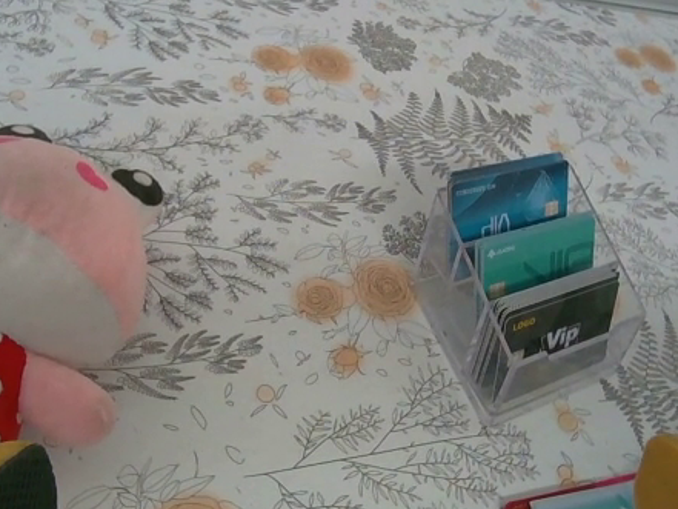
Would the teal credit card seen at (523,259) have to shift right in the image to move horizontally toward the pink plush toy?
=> no
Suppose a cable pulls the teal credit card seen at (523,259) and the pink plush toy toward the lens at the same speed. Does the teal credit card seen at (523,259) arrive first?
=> no
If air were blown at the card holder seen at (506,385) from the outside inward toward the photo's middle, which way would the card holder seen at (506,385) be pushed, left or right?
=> left
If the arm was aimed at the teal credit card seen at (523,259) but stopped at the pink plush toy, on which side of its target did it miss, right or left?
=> left
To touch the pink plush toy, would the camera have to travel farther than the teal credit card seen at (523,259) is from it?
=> no
